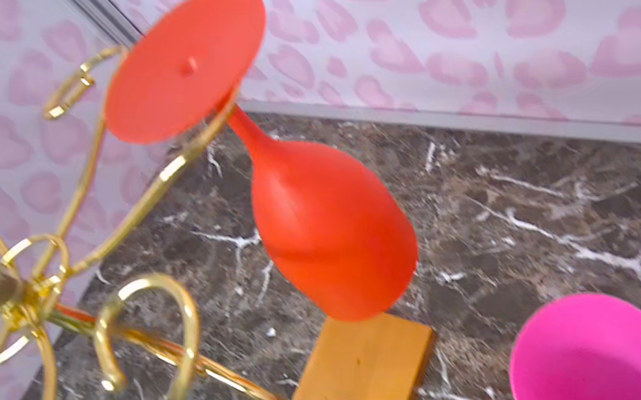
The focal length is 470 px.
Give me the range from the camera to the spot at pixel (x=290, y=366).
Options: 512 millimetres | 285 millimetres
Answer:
512 millimetres
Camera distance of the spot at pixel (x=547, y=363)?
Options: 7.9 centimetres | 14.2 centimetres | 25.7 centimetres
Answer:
25.7 centimetres
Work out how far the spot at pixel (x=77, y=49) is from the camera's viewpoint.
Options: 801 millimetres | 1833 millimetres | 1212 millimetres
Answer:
801 millimetres
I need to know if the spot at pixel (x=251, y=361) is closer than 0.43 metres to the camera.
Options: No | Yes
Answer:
No
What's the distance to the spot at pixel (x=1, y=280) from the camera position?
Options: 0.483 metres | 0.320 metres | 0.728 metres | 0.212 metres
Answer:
0.212 metres
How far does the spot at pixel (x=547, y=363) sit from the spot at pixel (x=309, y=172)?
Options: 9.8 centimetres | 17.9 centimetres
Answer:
17.9 centimetres
